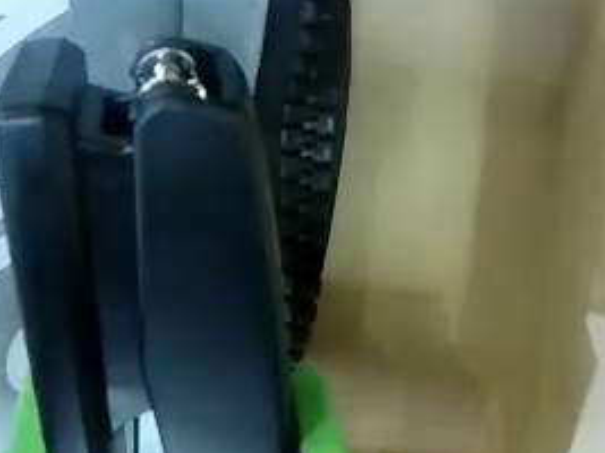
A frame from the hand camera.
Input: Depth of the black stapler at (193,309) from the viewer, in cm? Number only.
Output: 10.7
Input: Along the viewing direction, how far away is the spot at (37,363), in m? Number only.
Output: 0.109
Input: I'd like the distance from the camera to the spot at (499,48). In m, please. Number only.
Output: 0.208
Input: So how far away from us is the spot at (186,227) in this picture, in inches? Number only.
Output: 4.1
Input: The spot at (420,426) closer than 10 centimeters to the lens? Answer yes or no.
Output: No.
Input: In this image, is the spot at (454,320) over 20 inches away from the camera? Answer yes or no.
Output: No.
